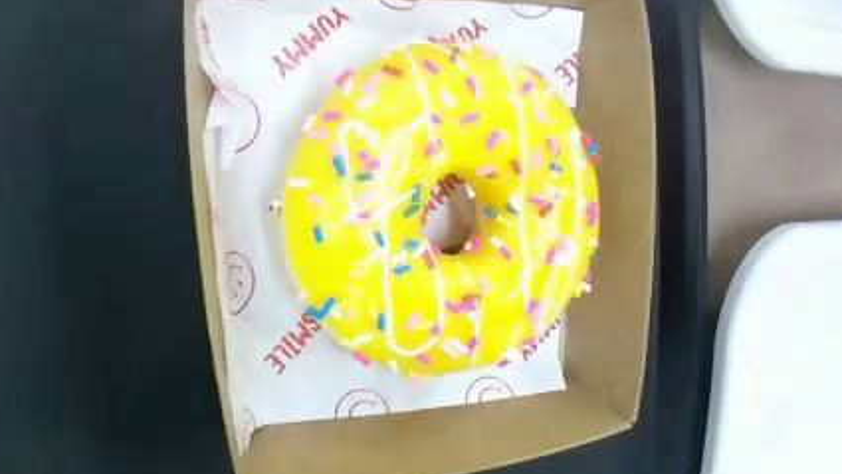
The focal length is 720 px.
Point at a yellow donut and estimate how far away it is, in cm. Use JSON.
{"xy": [430, 114], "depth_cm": 17.4}
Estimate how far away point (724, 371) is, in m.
0.24
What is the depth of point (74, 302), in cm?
20.2
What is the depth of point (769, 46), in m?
0.22
